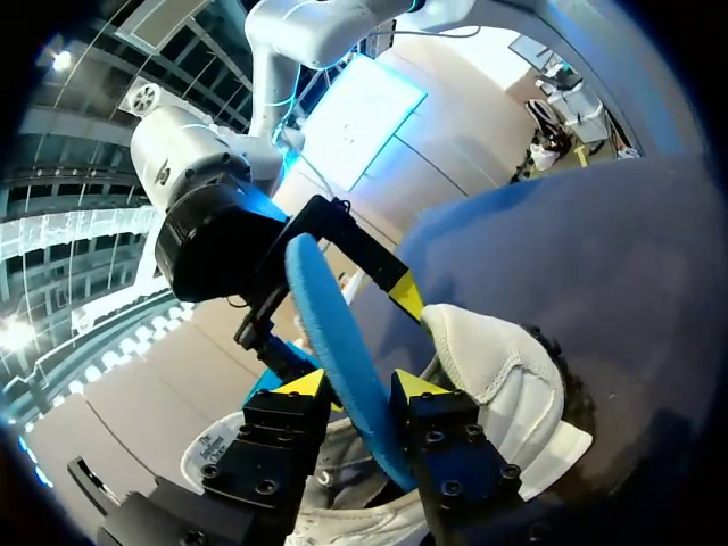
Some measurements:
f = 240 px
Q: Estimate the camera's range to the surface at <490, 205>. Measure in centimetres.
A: Approximately 40.8 centimetres.
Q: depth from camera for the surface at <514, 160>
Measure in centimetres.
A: Approximately 188.9 centimetres.
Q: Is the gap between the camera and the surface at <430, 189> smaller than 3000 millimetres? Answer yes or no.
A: Yes.
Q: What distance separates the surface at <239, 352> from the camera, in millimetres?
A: Approximately 2239 millimetres.
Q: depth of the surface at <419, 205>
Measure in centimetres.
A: Approximately 205.5 centimetres.
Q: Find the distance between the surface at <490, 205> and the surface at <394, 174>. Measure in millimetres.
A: Approximately 1721 millimetres.
